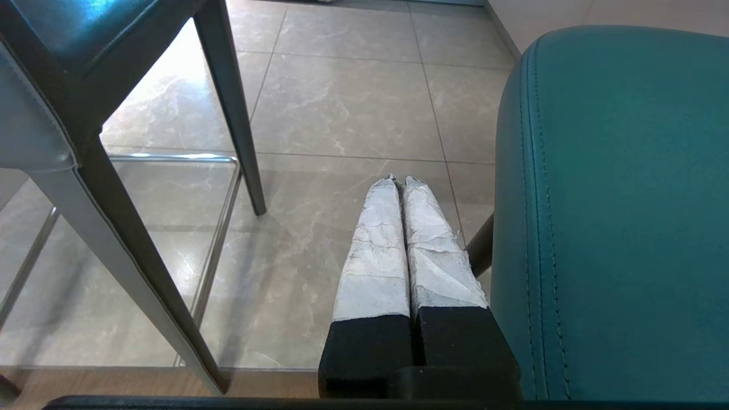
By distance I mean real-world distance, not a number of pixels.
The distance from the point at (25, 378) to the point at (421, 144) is 107 cm.
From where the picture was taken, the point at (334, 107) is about 128 cm away.
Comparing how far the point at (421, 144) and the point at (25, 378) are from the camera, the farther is the point at (421, 144).
